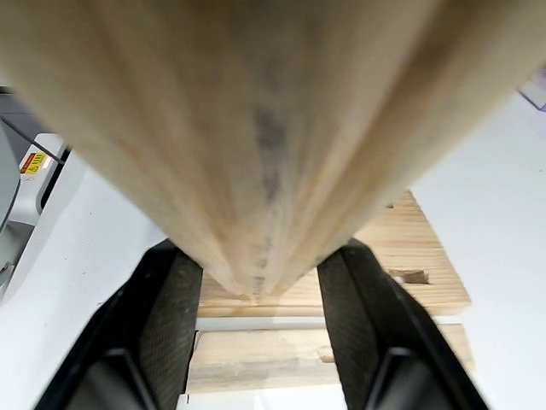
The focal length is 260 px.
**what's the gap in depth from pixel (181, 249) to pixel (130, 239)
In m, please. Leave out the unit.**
0.160

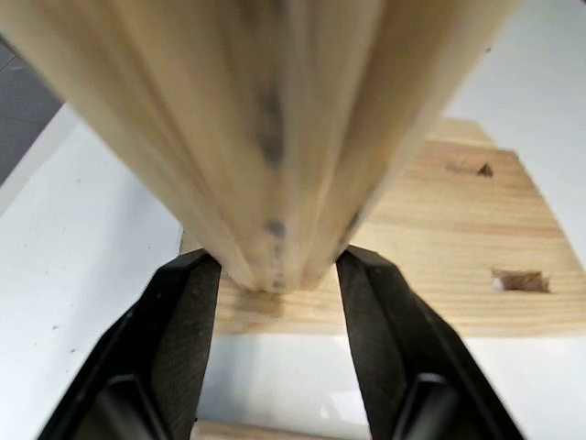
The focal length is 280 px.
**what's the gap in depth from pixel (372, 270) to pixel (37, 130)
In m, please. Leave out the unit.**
0.118

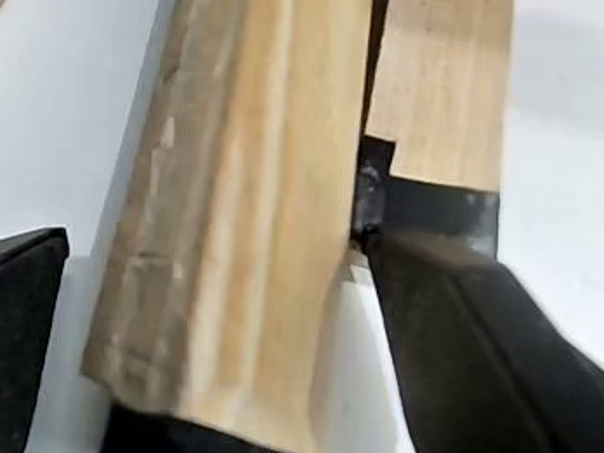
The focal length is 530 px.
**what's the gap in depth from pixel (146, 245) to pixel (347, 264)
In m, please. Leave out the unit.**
0.021

